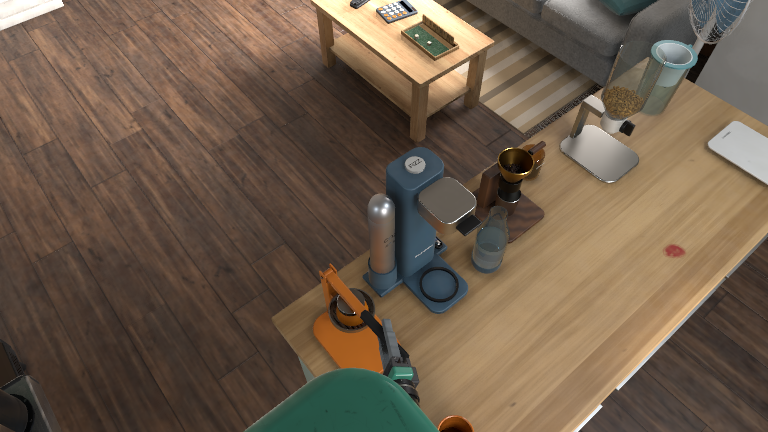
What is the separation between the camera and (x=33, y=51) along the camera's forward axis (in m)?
3.44

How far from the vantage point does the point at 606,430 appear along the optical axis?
6.849ft

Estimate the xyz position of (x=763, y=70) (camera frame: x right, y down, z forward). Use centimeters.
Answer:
(185.2, -71.0, 270.6)

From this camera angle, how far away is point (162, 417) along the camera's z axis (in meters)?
2.13

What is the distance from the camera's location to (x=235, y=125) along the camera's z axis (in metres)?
3.05

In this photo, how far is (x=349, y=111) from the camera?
3.10 meters

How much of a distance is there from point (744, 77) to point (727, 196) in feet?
5.22

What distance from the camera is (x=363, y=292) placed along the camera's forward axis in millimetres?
1252

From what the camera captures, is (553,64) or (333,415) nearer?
(333,415)

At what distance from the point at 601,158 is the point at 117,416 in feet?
6.51

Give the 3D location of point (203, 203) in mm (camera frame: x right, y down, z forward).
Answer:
(-890, -62, 2734)

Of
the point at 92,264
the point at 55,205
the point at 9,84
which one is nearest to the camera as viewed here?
the point at 92,264

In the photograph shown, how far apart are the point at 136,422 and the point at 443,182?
167.3cm

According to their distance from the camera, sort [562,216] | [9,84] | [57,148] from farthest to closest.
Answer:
[9,84] > [57,148] > [562,216]

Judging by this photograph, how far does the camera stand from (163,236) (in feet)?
8.60

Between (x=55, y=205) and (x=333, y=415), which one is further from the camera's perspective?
(x=55, y=205)

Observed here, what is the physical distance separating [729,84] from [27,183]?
143.29 inches

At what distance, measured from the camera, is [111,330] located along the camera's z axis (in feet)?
7.69

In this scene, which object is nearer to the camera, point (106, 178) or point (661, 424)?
point (661, 424)

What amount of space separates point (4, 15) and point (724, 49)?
166.77 inches

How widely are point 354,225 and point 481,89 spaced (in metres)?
1.18

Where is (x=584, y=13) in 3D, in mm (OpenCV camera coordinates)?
(1048, -1059, 2900)

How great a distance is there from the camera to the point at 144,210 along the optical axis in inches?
106.76
